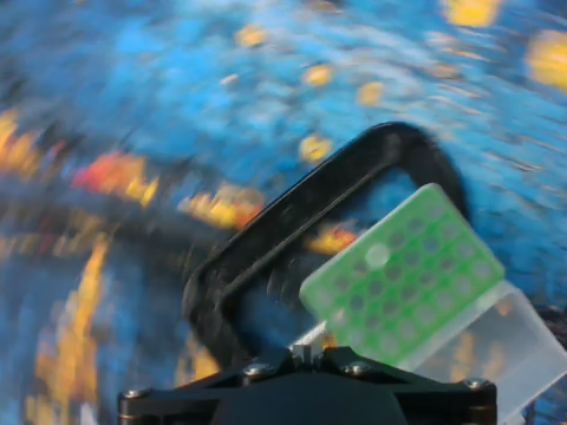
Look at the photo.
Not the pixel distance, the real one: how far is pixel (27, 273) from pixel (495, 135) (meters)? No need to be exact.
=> 0.49 metres.
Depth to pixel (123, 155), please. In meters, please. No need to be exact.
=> 0.56 metres.
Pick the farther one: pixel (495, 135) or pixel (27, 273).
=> Pixel (27, 273).
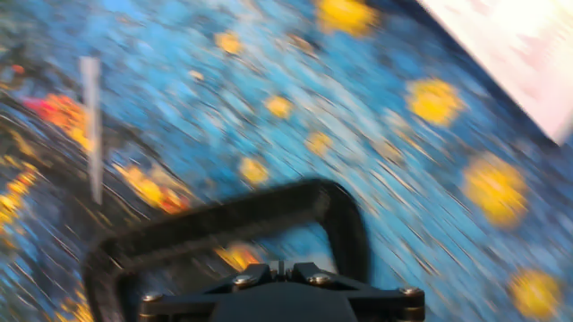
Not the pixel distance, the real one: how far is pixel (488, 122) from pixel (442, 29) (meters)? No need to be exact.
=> 0.10 metres.
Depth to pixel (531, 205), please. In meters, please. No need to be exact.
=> 0.39 metres.
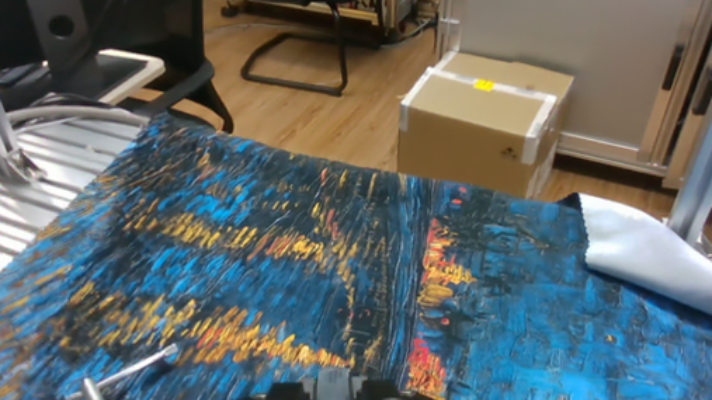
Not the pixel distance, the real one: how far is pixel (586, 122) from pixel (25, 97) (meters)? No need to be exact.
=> 1.70 metres.
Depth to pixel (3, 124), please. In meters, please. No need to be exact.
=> 0.79 metres.
